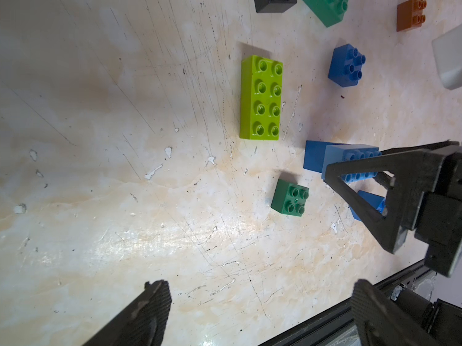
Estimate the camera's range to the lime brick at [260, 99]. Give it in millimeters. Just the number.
175

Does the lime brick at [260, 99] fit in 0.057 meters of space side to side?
yep

